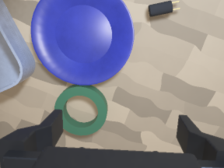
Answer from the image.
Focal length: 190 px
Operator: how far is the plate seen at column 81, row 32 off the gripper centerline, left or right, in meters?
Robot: I'd say 0.082 m left.
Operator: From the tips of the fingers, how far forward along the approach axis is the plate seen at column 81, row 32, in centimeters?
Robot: Approx. 27.5 cm.
